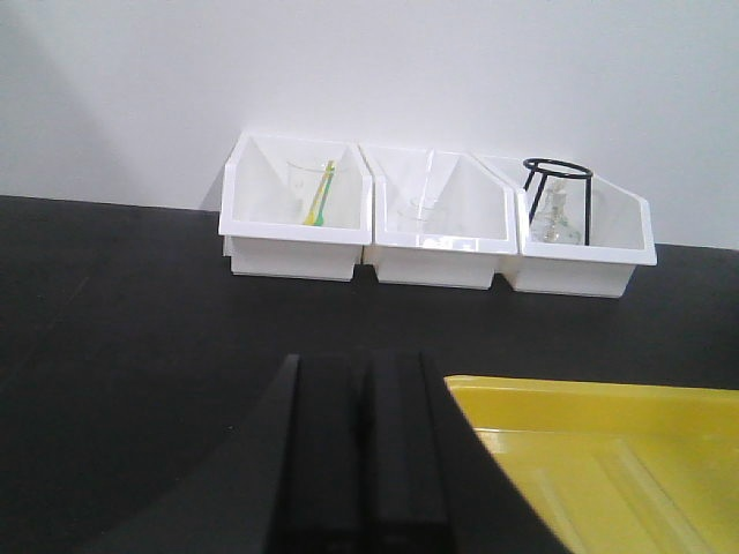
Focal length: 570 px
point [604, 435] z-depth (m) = 0.422
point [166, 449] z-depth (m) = 0.361
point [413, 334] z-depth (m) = 0.535
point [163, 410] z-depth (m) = 0.395
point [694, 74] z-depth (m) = 0.793
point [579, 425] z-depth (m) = 0.419
